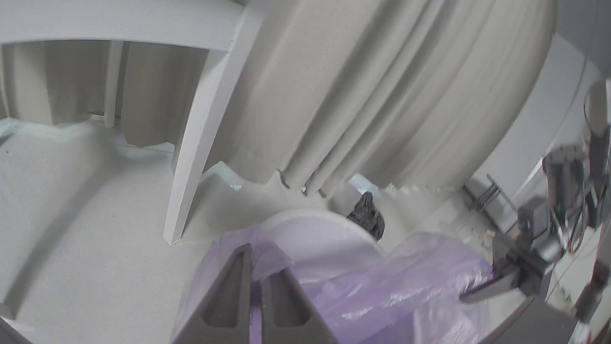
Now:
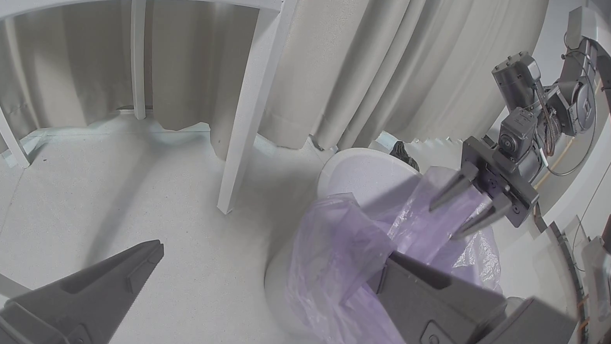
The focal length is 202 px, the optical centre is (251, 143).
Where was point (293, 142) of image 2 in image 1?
[257, 176]
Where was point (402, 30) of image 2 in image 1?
[387, 78]
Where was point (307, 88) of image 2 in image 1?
[278, 125]
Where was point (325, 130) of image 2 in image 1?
[294, 168]
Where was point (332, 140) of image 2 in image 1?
[300, 179]
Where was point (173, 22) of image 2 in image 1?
hidden
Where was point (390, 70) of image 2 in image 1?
[368, 117]
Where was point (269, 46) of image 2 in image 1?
[214, 87]
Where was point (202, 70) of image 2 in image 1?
[173, 91]
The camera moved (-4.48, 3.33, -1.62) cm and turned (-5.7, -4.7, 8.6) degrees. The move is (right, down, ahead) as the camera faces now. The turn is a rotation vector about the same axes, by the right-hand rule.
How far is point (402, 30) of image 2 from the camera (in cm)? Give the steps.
Match in image 1: (387, 78)
Lens distortion: too large to triangulate
Estimated depth ≈ 35.6 cm
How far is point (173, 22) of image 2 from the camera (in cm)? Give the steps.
Match in image 1: hidden, so can't triangulate
Estimated depth ≈ 34.8 cm
